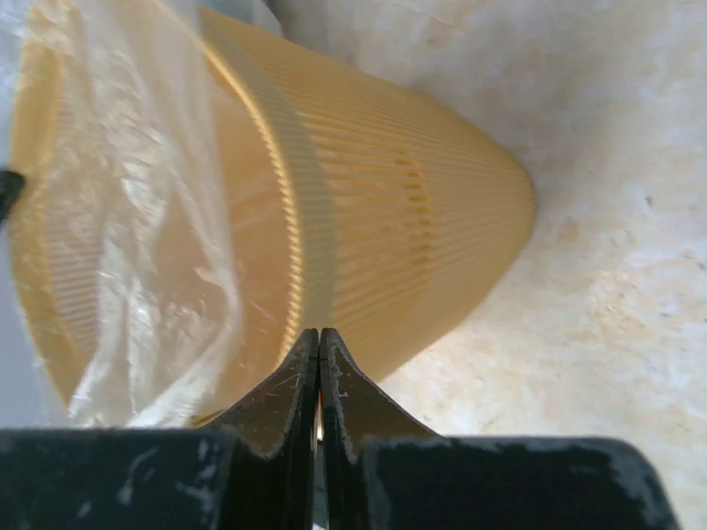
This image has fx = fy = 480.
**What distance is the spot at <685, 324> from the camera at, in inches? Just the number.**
13.6

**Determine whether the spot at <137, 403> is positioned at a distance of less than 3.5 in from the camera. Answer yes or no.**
no

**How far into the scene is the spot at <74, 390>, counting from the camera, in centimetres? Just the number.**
29.7

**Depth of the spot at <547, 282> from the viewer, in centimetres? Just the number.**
39.8

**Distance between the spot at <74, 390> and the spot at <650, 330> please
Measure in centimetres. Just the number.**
40.4

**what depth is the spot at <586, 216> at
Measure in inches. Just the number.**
14.7

